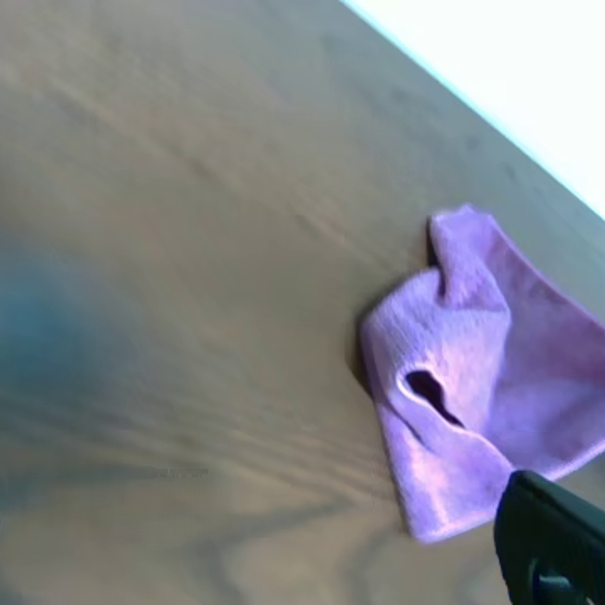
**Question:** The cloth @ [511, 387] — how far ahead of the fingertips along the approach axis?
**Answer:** Looks like 26.6 centimeters.

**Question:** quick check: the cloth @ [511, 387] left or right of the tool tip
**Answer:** It's right for the cloth @ [511, 387].

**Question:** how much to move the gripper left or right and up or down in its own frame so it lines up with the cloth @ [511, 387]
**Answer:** Go 20.1 centimeters right and 16.2 centimeters down.

